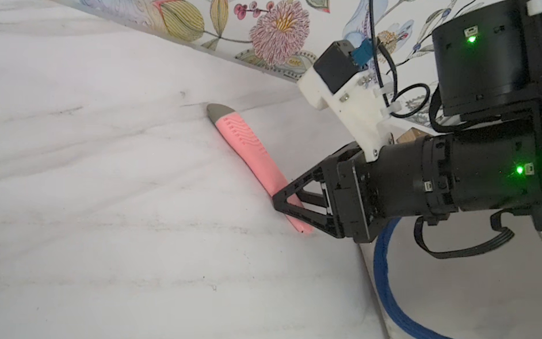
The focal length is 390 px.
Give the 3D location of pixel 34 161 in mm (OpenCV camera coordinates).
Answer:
(-170, -6, 257)

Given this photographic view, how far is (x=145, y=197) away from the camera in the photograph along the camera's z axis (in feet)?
0.982

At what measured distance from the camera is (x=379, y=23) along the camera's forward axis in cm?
62.3

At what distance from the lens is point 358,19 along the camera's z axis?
600 mm

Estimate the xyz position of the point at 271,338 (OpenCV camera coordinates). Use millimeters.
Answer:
(-1, 126, 300)

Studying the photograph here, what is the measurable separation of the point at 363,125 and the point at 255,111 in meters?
0.166

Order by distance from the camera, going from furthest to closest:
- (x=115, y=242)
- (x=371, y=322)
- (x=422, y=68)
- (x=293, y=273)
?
(x=422, y=68), (x=371, y=322), (x=293, y=273), (x=115, y=242)

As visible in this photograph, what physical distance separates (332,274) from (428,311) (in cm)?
9.1

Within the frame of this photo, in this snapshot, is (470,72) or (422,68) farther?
(422,68)

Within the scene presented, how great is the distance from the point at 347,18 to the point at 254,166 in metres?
0.300

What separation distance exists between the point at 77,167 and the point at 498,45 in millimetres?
288

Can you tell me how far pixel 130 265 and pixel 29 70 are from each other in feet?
0.571

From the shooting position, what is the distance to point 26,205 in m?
0.235

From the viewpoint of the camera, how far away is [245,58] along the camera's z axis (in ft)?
1.851

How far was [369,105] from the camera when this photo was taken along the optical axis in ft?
1.089

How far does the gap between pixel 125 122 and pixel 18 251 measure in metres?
0.147

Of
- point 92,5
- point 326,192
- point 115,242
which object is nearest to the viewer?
point 115,242

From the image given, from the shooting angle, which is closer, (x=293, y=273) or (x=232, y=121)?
(x=293, y=273)

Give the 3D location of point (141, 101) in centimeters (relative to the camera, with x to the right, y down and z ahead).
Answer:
(-12.3, -6.0, 35.8)

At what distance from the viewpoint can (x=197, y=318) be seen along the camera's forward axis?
268 mm

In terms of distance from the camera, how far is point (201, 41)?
512mm

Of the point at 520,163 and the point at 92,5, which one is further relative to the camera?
the point at 92,5

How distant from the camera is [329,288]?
37.5 cm
